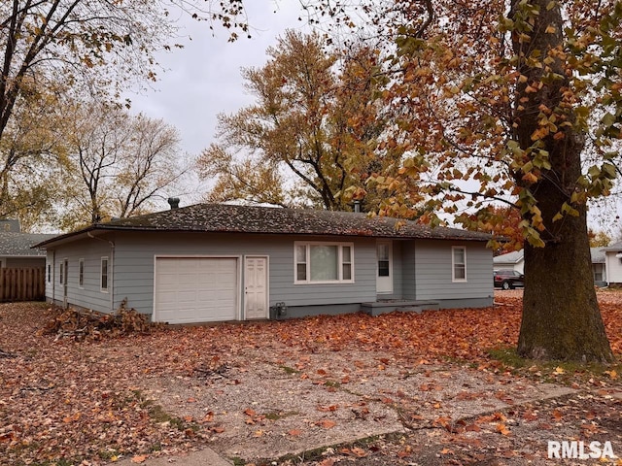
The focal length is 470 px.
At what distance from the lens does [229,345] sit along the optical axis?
10.2m

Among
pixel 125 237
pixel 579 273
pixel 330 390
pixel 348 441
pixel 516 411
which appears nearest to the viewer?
pixel 348 441

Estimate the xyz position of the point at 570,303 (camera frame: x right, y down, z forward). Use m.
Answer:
(4.11, 1.12, 7.48)

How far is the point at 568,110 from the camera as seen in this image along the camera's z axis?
6223mm

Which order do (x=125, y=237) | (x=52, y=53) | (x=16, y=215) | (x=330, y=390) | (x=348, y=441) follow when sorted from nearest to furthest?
1. (x=348, y=441)
2. (x=330, y=390)
3. (x=52, y=53)
4. (x=125, y=237)
5. (x=16, y=215)

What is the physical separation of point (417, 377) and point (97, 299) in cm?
1092

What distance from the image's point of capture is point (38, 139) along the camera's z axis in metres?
23.2

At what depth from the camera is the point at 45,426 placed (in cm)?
496

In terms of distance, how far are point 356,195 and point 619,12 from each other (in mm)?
3695

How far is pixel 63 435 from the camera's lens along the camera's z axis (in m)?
4.69

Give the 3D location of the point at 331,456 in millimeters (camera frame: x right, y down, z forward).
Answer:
(179, 1917, 4047)

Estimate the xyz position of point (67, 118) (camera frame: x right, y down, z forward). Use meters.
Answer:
(-7.96, -3.73, 15.46)

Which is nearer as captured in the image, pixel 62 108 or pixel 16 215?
pixel 62 108

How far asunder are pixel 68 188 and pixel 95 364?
23354mm

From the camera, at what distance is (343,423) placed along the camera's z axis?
16.0 ft

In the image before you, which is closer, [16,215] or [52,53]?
[52,53]

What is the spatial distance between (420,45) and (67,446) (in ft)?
20.3

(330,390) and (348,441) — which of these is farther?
(330,390)

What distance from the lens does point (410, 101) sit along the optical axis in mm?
8773

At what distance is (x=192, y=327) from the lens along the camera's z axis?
13195 mm

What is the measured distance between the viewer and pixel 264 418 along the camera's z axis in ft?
16.8

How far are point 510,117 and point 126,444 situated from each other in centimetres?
748

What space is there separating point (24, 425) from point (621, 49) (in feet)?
25.5
